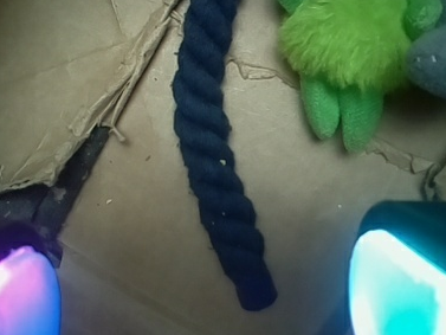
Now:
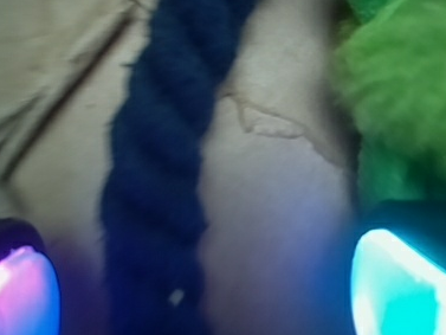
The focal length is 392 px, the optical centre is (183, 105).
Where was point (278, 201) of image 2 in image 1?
[264, 112]
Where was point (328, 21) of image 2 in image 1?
[278, 12]
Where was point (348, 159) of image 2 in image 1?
[297, 85]
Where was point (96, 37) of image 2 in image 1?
[153, 40]
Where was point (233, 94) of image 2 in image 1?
[234, 59]
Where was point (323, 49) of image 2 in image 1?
[277, 26]
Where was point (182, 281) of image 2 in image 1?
[220, 154]
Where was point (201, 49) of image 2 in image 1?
[211, 39]
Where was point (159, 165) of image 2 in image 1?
[200, 100]
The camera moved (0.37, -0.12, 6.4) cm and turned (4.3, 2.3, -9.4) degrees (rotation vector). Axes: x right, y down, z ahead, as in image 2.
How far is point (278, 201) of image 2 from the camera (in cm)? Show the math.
In image 1: (264, 112)
Lens distortion: small
With the camera's turn undone = (264, 112) rotated by (-4.3, -2.3, 9.4) degrees = (244, 153)
Disparity in y = 153 - 201 = -48 px
Pixels from centre = 153 - 105 = 48 px
Depth = (focal length * move down - pixels from centre * move ahead) / disparity = (392 * (-0.12) - 48 * 6.4) / (-48) = (-47.04 - 307.2) / (-48) = -354.24 / (-48) = 7.4 cm
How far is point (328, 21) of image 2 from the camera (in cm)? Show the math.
In image 1: (278, 12)
Lens distortion: small
With the camera's turn undone = (278, 12) rotated by (-4.3, -2.3, 9.4) degrees = (272, 58)
Disparity in x = 272 - 328 = -56 px
Pixels from centre = 272 - 183 = 89 px
Depth = (focal length * move right - pixels from centre * move ahead) / disparity = (392 * 0.37 - 89 * 6.4) / (-56) = (145.04 - 569.6) / (-56) = -424.56 / (-56) = 7.6 cm
